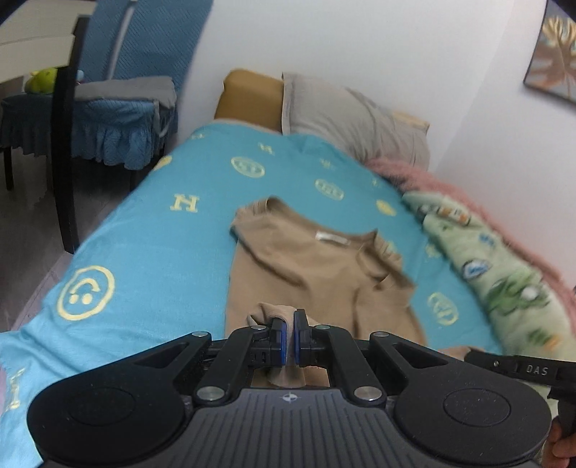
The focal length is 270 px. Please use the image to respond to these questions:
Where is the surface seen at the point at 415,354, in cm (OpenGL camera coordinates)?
(4.3, -3.6, -8.2)

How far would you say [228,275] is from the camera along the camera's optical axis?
0.32 m

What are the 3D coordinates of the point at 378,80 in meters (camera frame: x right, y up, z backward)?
(0.392, 0.764, -0.977)

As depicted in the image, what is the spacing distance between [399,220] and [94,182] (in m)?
1.24

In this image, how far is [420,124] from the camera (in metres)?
1.01

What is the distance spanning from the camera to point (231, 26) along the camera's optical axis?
873 millimetres

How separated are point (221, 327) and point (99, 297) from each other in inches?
5.42

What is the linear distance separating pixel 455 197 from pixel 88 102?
125.7 cm

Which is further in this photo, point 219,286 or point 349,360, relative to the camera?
point 219,286

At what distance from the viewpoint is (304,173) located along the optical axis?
66.8 cm

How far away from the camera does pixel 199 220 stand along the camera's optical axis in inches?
14.78

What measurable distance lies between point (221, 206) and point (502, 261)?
0.70m

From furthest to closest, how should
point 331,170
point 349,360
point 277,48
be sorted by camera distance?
1. point 277,48
2. point 331,170
3. point 349,360

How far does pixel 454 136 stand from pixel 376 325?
1249mm

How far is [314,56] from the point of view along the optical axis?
0.94 m

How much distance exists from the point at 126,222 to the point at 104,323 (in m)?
0.17

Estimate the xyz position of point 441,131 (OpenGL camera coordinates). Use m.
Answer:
(0.736, 0.588, -1.067)

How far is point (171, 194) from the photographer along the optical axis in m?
0.40

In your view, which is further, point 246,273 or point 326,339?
point 246,273

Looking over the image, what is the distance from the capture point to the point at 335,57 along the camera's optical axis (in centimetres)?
93.7

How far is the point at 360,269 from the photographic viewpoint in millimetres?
368

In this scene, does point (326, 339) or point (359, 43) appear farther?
point (359, 43)

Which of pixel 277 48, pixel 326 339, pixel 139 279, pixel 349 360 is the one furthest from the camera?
pixel 277 48
